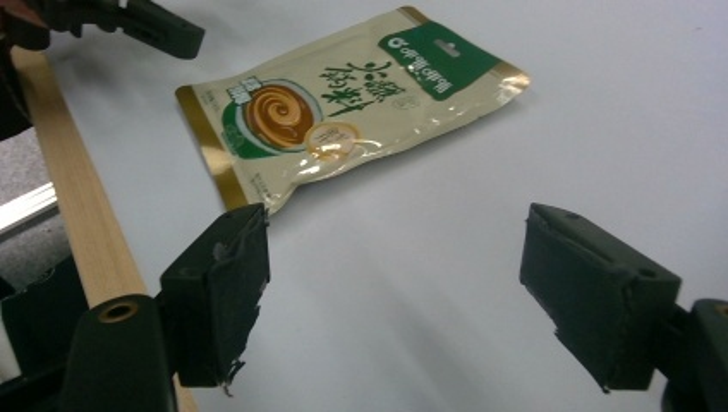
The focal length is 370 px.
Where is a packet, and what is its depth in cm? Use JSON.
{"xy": [387, 83], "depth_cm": 23.1}
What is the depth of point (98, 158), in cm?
22.4
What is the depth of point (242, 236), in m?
0.08
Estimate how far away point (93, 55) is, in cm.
27.7
